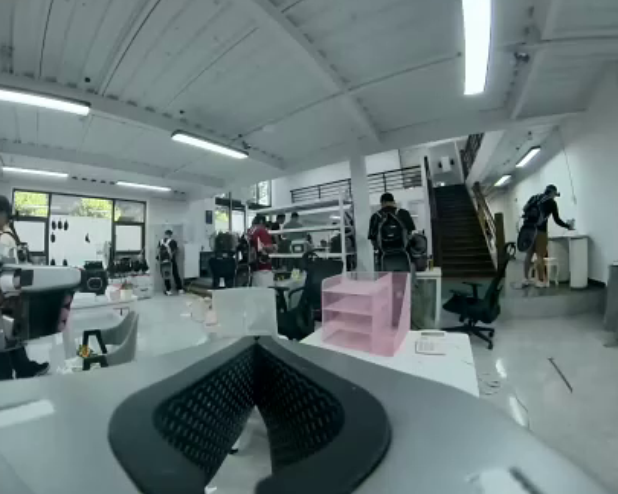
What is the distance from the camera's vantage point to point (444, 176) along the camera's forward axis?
857.1 cm

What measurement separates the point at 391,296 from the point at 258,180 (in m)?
4.327

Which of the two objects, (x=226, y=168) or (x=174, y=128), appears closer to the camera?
(x=174, y=128)

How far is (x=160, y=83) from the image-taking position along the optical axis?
1.690 meters

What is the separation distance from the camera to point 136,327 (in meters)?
1.135

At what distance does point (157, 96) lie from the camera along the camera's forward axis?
74.30 inches

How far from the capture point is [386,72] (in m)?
2.030

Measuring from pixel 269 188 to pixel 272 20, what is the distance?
541.1cm

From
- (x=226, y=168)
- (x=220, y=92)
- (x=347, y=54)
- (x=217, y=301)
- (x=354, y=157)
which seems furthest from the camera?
(x=226, y=168)

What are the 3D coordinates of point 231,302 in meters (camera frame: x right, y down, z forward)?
(-0.526, 0.395, 1.519)

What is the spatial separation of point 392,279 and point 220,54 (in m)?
2.219

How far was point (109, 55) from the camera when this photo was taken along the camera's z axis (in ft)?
3.678

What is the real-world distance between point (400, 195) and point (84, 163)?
30.773 ft

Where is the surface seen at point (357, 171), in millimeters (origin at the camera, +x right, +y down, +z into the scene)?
(837, -1237, 3760)

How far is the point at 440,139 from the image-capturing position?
3.144 m

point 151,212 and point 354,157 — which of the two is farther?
point 151,212

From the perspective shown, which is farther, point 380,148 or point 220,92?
point 380,148

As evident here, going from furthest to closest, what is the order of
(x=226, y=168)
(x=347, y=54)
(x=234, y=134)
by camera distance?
(x=226, y=168)
(x=234, y=134)
(x=347, y=54)

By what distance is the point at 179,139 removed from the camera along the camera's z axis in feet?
7.478

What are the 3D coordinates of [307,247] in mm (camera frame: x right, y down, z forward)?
(-21, 13, 3880)

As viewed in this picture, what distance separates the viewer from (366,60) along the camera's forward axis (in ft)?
6.047

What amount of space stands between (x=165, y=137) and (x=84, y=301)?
8.918ft

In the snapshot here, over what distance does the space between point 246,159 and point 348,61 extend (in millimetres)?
2839
